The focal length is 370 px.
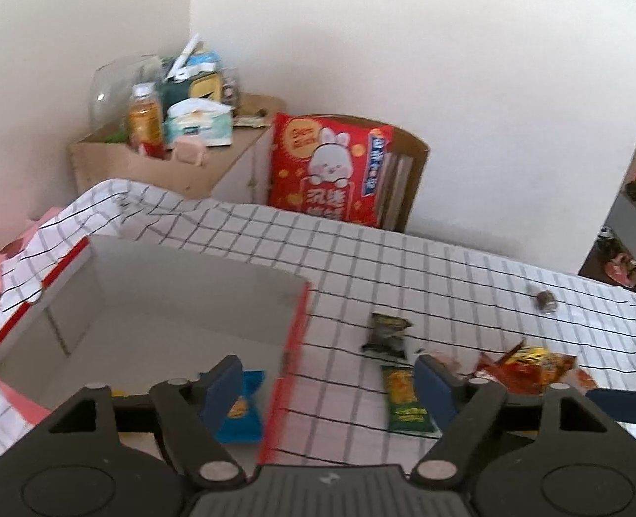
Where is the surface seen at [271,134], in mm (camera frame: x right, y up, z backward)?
(-136, 363, -1039)

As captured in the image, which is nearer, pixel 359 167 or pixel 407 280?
pixel 407 280

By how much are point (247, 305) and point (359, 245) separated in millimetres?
265

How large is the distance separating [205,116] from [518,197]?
105.1 centimetres

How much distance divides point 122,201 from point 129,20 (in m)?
0.53

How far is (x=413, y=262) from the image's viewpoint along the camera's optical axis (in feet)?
1.92

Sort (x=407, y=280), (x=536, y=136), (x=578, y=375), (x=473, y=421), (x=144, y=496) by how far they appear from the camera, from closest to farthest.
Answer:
(x=144, y=496)
(x=473, y=421)
(x=578, y=375)
(x=407, y=280)
(x=536, y=136)

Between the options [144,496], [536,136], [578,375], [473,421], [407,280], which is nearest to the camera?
[144,496]

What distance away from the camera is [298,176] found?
108.2cm

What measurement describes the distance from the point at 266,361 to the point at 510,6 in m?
1.16

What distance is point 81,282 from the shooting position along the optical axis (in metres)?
0.38

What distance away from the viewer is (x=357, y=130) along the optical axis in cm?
105.3

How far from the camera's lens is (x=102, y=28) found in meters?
0.62

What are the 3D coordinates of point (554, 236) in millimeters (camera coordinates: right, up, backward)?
(916, 94, -1227)

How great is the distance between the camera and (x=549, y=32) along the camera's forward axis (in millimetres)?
827

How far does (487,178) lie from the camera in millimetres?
1164

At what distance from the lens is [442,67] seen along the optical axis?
0.98 meters

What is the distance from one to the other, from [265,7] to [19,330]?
3.588ft

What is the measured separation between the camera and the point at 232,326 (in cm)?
42.0

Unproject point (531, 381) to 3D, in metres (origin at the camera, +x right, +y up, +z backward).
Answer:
(0.243, -0.139, -0.356)

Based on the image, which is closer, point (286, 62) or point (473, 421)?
point (473, 421)

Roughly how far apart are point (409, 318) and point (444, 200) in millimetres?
870

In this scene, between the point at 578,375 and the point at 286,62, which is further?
the point at 286,62
